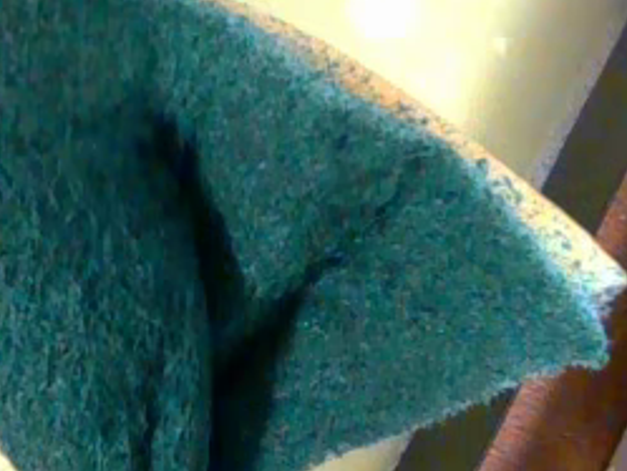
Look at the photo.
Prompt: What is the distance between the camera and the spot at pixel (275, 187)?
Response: 0.077 metres or so.

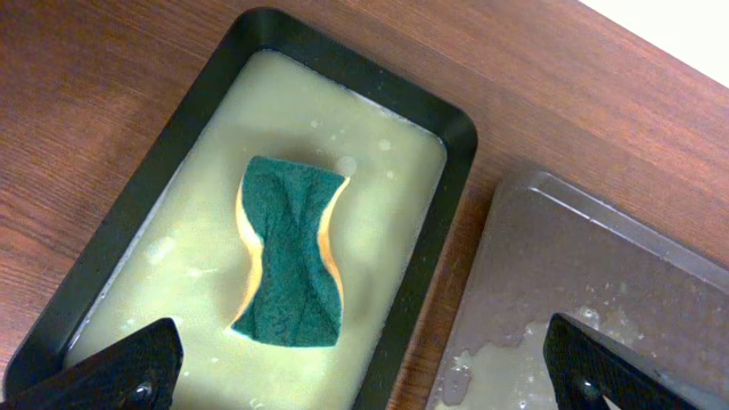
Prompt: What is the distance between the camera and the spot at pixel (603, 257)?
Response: 0.329 metres or so.

